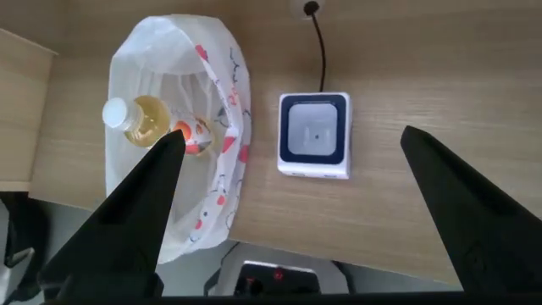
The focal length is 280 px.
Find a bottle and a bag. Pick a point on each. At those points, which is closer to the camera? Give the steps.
Bottle: pixel (138, 117), depth ≈ 34.3 cm
Bag: pixel (178, 63), depth ≈ 42.8 cm
Depths: 34.3 < 42.8
Closer to the camera: bottle
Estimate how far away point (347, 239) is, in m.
0.370
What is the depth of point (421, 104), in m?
0.368
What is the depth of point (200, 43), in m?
0.374
